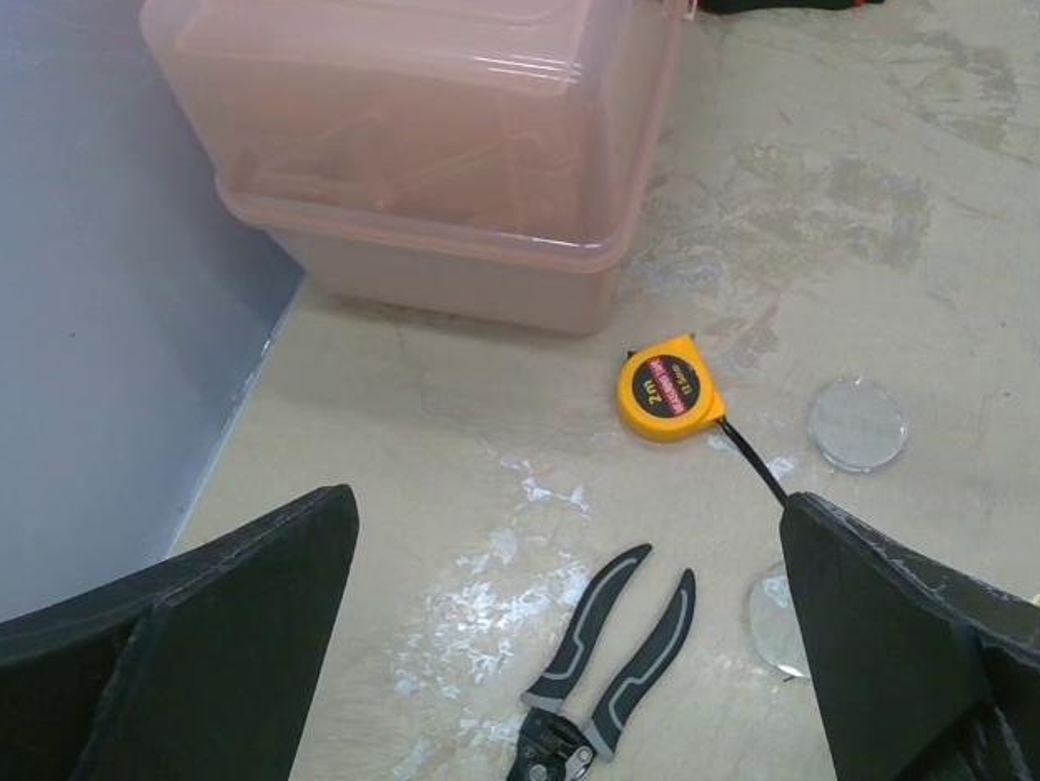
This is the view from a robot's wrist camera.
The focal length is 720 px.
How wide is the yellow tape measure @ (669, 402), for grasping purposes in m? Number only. 0.057
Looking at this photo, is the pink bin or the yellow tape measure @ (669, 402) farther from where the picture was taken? yellow tape measure
